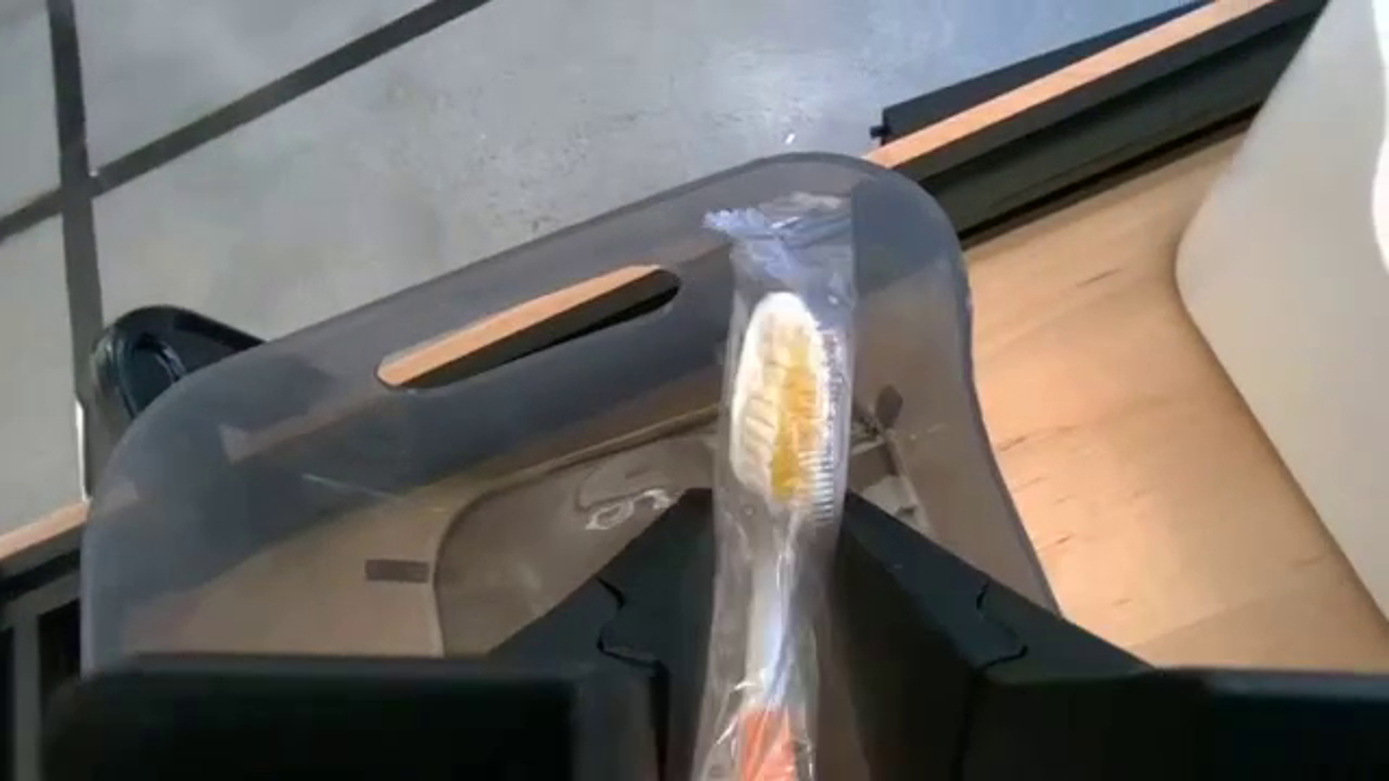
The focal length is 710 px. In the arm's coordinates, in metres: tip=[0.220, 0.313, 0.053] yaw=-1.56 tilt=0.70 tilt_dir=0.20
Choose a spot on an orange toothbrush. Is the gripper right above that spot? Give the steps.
Orange toothbrush: pixel (775, 413)
Going straight down, the gripper lands at: (765, 519)
Error right in the picture ≈ 0.003 m
Error up in the picture ≈ 0.014 m
Picture right, in the arm's axes = (cos(yaw), sin(yaw)) = (cos(-1.56), sin(-1.56)) = (0.011, -1.000)
Picture up, in the arm's axes = (-sin(yaw), cos(yaw)) = (1.000, 0.011)
Move = error right × picture right + error up × picture up = 0.003 × (0.011, -1.000) + 0.014 × (1.000, 0.011) = (0.014, -0.003) m
Goal = tip + move = (0.220, 0.313) + (0.014, -0.003) = (0.234, 0.310) m
Distance to move = √(0.014² + (-0.003)²) = 0.014 m
Lined up (within 0.02 m)? 0.014 < 0.02, so yes
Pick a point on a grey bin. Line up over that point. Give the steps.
Grey bin: pixel (521, 469)
Going straight down, the gripper lands at: (765, 519)
Error right in the picture ≈ -0.067 m
Error up in the picture ≈ 0.025 m
Picture right, in the arm's axes = (cos(yaw), sin(yaw)) = (cos(-1.56), sin(-1.56)) = (0.011, -1.000)
Picture up, in the arm's axes = (-sin(yaw), cos(yaw)) = (1.000, 0.011)
Move = error right × picture right + error up × picture up = -0.067 × (0.011, -1.000) + 0.025 × (1.000, 0.011) = (0.024, 0.067) m
Goal = tip + move = (0.220, 0.313) + (0.024, 0.067) = (0.244, 0.380) m
Distance to move = √(0.024² + 0.067²) = 0.071 m
Lined up to begin with (within 0.02 m)? 0.071 ≥ 0.02, so no
